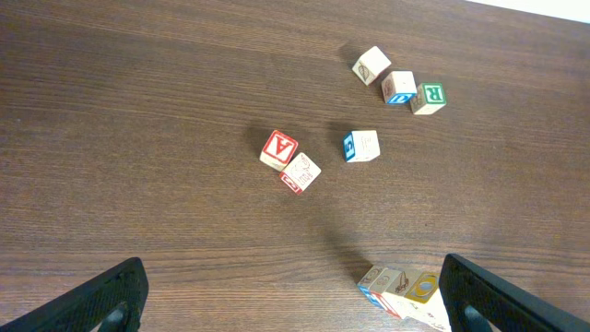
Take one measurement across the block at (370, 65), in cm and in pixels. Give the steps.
True size ≈ 3.1 cm
Opposite edges: (361, 56), (379, 73)
Size in the image = √((379 − 361)² + (73 − 56)²) = 25 px
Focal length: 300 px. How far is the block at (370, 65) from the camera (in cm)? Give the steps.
Distance from the camera = focal length × true size / size in the image = 300 × 3.1 / 25 = 37.2 cm
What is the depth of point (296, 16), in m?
0.408
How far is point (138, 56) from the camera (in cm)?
34.7
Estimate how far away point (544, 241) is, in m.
0.397
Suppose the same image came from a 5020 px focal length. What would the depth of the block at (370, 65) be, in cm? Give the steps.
Distance from the camera = focal length × true size / size in the image = 5020 × 3.1 / 25 = 622.5 cm
